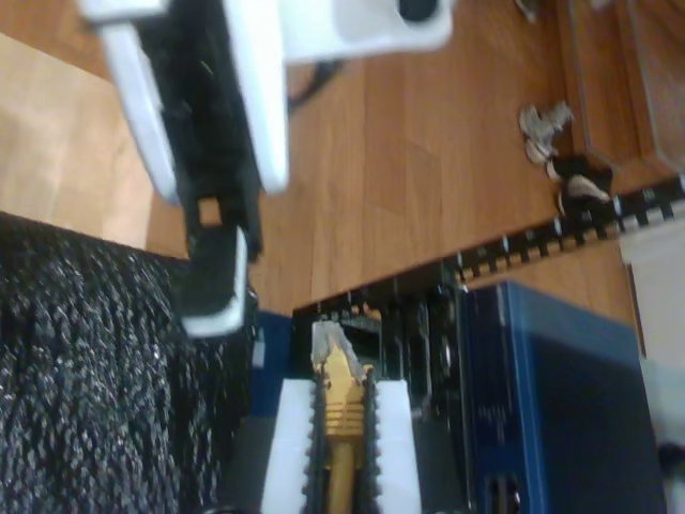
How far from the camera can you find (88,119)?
62.1 centimetres

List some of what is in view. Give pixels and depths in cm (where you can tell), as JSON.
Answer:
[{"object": "blue switch", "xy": [557, 397], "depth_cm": 49.9}, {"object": "clear plug", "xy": [330, 347]}]

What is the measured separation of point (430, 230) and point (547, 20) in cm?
153.3

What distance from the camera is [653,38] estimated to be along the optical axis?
2.934m

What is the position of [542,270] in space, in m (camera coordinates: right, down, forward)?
(0.717, 0.058, 2.446)

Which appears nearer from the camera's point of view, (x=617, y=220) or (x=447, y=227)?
(x=617, y=220)

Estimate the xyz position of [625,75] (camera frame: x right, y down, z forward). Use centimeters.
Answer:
(118.7, -77.4, 283.6)

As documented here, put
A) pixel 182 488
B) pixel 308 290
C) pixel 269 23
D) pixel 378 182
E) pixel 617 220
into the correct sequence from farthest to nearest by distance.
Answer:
pixel 378 182
pixel 308 290
pixel 182 488
pixel 617 220
pixel 269 23

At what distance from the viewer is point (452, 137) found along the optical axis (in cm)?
234.0

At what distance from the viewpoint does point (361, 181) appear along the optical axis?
1.944 metres

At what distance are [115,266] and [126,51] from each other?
0.298 m

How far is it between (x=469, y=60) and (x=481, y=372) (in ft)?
7.450

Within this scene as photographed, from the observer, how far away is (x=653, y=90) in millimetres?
2754

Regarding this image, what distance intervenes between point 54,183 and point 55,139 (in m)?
0.043

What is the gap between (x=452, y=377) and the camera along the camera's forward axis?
0.499m

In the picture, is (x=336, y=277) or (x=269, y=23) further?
(x=336, y=277)

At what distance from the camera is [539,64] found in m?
2.969

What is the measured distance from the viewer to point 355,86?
2.045 metres
